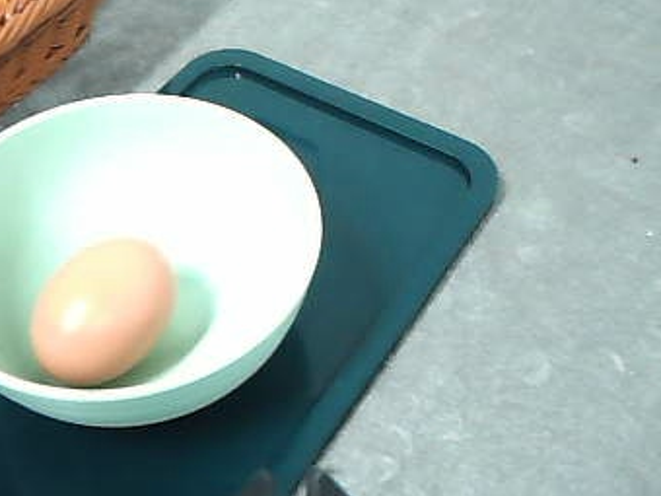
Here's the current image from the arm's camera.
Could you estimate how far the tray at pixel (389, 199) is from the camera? about 38.3 cm
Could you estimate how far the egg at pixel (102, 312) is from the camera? about 29.4 cm
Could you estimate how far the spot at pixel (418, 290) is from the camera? about 34.8 cm
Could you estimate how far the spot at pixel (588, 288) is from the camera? about 35.9 cm
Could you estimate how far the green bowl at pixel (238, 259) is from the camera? about 33.2 cm
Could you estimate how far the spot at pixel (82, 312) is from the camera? about 29.3 cm
